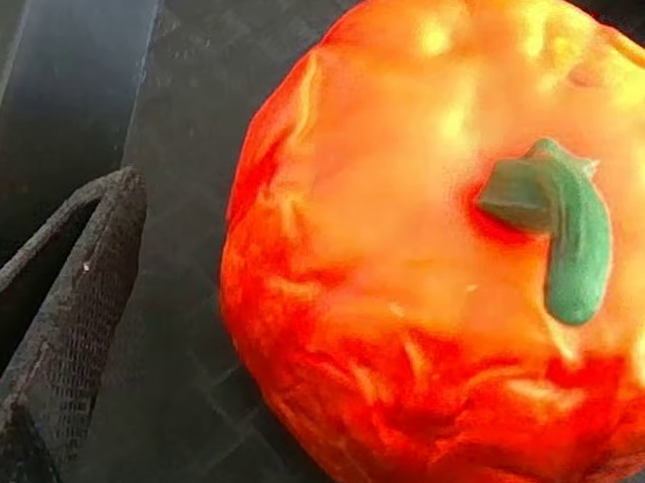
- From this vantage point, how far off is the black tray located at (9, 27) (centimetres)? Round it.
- 14 centimetres.
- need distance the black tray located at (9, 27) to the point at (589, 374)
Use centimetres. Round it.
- 12 centimetres.
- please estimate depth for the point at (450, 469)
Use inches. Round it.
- 3 inches.
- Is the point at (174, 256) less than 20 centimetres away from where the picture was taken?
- Yes.
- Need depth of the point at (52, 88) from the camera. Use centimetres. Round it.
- 14 centimetres.
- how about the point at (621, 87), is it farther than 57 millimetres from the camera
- Yes.
